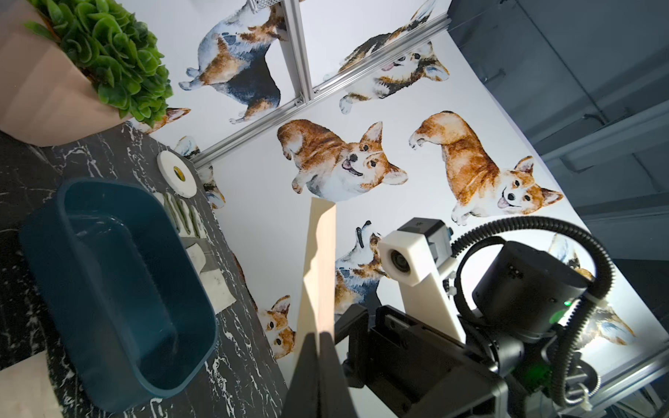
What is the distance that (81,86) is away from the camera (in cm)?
24.1

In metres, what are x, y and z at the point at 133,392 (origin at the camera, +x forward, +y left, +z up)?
(0.216, 0.183, -0.156)

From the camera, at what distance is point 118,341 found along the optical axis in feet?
0.69

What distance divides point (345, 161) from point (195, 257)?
497 mm

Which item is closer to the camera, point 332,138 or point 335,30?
point 335,30

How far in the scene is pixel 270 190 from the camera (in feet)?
2.57

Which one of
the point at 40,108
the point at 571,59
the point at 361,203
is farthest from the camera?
the point at 571,59

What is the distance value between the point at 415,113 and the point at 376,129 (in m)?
0.14

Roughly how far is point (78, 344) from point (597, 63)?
3471 mm

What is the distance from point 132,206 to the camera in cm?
34.4

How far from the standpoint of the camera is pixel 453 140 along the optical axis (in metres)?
0.80

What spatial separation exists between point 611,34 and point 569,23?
33.5 centimetres

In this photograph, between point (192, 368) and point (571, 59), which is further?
point (571, 59)

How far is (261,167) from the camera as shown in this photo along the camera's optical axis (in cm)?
79.4

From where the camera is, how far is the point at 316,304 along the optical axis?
8.6 cm

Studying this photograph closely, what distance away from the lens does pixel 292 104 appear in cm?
79.3

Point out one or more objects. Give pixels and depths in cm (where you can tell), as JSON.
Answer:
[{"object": "teal storage box", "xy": [41, 238], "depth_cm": 21.4}, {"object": "peach stationery paper sheet", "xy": [318, 264]}]

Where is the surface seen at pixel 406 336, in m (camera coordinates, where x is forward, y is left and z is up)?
(0.204, -0.057, -0.095)
